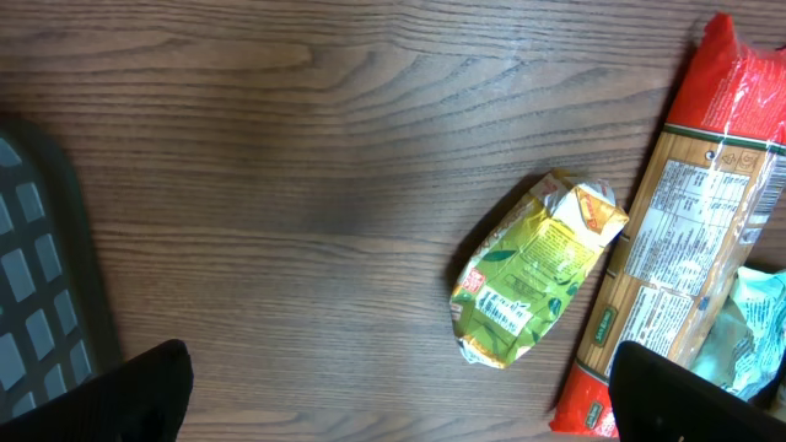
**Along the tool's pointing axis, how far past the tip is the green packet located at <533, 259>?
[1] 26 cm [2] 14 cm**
[2]

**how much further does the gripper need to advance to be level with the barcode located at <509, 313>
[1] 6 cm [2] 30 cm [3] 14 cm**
[3]

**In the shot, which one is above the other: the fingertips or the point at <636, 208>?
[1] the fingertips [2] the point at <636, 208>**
[2]

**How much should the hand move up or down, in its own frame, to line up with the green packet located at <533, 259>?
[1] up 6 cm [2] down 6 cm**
[2]

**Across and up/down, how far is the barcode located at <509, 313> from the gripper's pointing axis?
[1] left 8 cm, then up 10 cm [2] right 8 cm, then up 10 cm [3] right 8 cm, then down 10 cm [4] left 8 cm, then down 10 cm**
[3]

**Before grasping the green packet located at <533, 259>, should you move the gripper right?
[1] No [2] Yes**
[2]

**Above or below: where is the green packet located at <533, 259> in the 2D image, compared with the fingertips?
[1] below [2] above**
[2]

